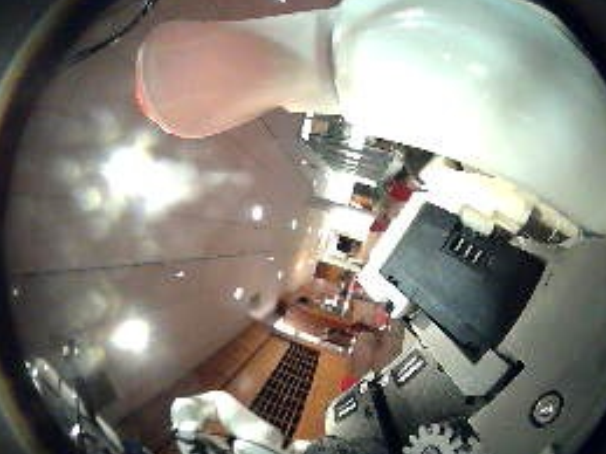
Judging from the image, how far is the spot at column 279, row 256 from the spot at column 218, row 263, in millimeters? 2005mm
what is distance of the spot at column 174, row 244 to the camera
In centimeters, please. 214.1cm
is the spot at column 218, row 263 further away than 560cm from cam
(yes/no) no
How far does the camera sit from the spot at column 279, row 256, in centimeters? 475.0cm
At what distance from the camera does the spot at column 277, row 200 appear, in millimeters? 4071mm
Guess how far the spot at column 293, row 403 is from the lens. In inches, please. 89.6in
